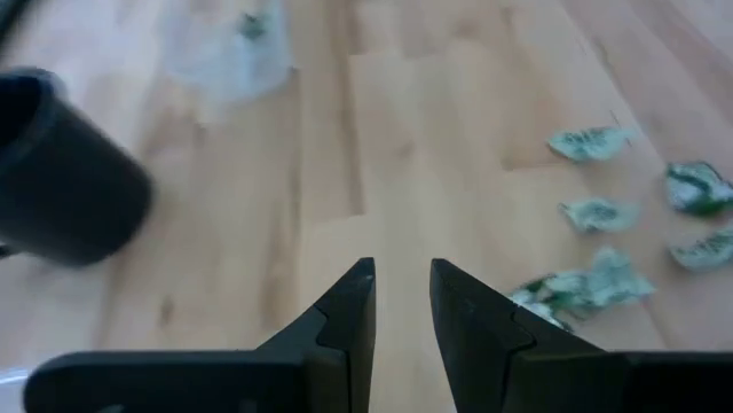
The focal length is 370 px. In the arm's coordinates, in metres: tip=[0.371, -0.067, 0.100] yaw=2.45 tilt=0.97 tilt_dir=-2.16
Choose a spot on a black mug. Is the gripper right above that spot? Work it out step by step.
Black mug: at (75, 185)
Spot straight below the gripper: (419, 355)
Gap right in the image ≈ -0.189 m
Gap up in the image ≈ 0.087 m
Image right, in the arm's axes = (cos(yaw), sin(yaw)) = (cos(2.45), sin(2.45)) = (-0.770, 0.638)
Image up, in the arm's axes = (-sin(yaw), cos(yaw)) = (-0.638, -0.770)
Move = gap right × image right + gap up × image up = -0.189 × (-0.770, 0.638) + 0.087 × (-0.638, -0.770) = (0.090, -0.188) m
Target = tip + move = (0.371, -0.067) + (0.090, -0.188) = (0.461, -0.255) m
Distance to move = √(0.090² + (-0.188)²) = 0.208 m
Lined up (within 0.02 m)? 0.208 ≥ 0.02, so no
